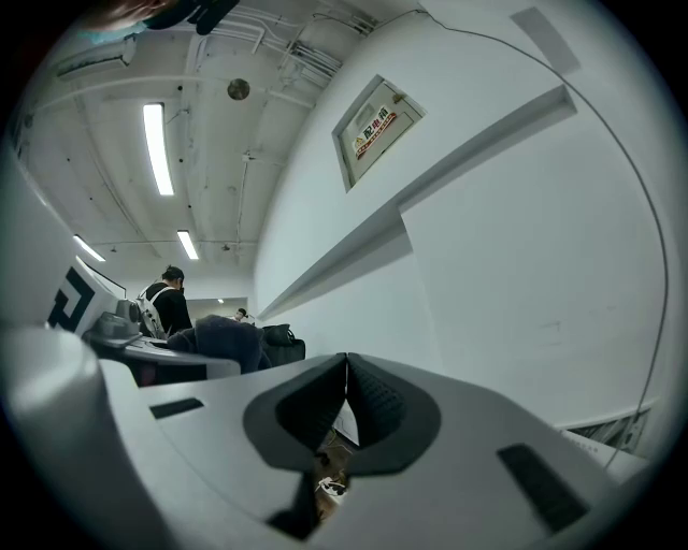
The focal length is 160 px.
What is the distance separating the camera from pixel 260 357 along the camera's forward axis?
0.142m

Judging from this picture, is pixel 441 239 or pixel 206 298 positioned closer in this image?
pixel 441 239

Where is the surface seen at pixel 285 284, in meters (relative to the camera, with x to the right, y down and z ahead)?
(-0.603, 0.106, 1.569)

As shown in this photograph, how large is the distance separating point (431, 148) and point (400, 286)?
533mm

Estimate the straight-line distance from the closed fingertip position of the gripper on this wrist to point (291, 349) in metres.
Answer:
1.254

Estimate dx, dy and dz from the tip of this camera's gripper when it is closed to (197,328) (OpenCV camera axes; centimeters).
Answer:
(-13.2, -0.2, 1.0)

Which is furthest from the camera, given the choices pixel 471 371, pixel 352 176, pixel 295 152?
pixel 295 152

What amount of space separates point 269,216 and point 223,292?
10.343 ft

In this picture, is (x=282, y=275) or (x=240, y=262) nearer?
(x=282, y=275)

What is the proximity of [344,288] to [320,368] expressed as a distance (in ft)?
3.140

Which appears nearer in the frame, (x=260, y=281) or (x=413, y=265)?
(x=413, y=265)

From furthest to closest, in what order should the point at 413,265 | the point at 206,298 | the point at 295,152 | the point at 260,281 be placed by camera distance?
the point at 206,298 → the point at 260,281 → the point at 295,152 → the point at 413,265

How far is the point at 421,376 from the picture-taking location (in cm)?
7.1

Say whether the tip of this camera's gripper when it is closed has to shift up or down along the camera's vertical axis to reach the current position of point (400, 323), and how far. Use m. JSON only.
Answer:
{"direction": "down", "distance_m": 0.174}

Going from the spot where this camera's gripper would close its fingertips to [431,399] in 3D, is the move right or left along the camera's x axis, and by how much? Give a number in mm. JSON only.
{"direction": "right", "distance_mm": 42}

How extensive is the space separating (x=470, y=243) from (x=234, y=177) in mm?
2878

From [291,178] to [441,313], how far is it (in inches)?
69.27

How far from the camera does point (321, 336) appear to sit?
1314mm

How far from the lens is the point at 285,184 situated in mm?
1717

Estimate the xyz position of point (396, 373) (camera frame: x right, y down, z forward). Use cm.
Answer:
(2.7, 5.3, 7.7)

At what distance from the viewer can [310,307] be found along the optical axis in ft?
4.889

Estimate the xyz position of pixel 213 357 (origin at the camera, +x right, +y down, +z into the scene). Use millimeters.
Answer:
(-115, 73, 109)

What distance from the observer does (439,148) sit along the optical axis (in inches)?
14.31

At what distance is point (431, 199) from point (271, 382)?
56.9 cm

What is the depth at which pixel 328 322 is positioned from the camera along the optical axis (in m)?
1.220

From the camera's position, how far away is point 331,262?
1067mm

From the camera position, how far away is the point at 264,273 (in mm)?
2670
